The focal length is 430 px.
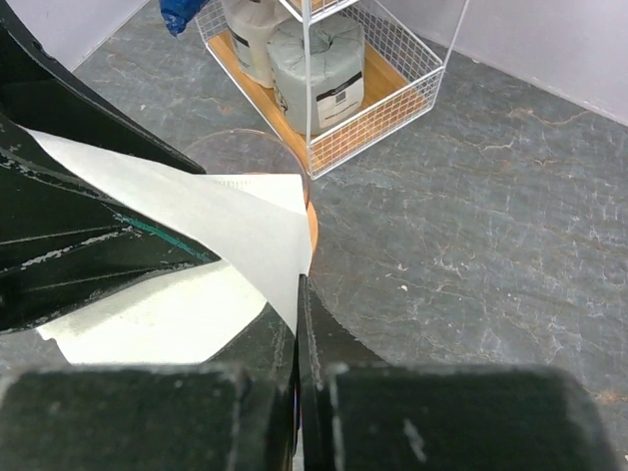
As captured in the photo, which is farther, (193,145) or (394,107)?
(193,145)

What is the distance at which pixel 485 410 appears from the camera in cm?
3.2

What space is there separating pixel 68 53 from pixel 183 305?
2.313 ft

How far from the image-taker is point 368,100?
0.59 meters

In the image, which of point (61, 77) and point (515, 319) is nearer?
point (61, 77)

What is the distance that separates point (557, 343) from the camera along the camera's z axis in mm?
470

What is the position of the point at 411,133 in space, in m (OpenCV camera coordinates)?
(0.131, -0.138, 0.582)

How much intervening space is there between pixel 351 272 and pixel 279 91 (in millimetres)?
239

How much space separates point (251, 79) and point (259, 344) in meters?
0.58

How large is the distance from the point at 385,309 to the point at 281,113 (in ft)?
0.98

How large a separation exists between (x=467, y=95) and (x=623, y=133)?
0.20m

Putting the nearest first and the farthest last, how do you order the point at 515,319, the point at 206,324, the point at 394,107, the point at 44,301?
the point at 44,301 → the point at 206,324 → the point at 515,319 → the point at 394,107

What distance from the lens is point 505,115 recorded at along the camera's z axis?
1.920 feet

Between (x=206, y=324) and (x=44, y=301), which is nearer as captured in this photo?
(x=44, y=301)

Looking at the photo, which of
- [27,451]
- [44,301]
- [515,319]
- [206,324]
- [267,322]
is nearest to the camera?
[27,451]

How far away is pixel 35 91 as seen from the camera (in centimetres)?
14.8

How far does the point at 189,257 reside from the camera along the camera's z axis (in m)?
0.15

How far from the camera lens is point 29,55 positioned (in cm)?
14.2

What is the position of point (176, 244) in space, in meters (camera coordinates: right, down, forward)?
(-0.048, 0.003, 0.148)

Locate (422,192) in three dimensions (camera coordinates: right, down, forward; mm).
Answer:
(137, -55, 548)

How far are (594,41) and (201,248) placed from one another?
1.877 feet

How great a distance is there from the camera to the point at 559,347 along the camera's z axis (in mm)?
468

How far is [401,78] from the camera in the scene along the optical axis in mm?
605
